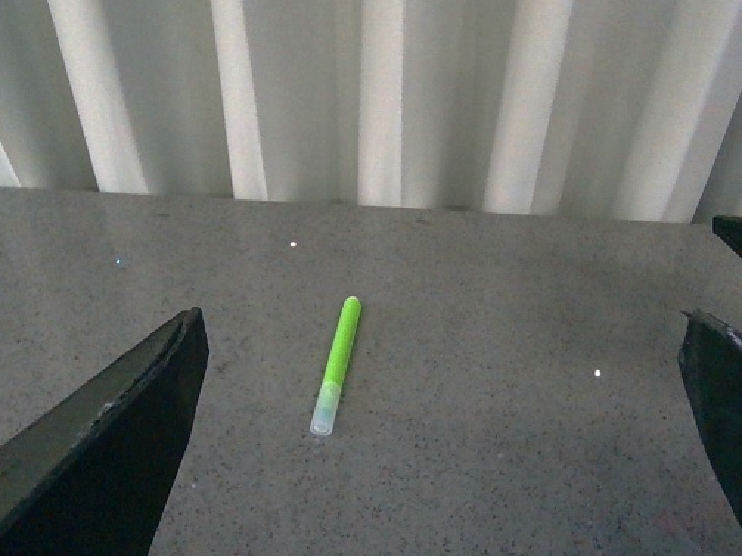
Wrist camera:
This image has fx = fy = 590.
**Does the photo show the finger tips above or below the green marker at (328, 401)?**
The finger tips appear above the green marker at (328, 401) in the photo.

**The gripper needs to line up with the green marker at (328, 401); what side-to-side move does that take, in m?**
Should be 0.050 m left.

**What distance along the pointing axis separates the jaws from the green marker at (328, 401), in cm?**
22.4 cm from the fingertips.

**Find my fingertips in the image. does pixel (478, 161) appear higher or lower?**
Pixel (478, 161) is higher in the image.

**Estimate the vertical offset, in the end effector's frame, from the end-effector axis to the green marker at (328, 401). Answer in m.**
It's 0.266 m down.

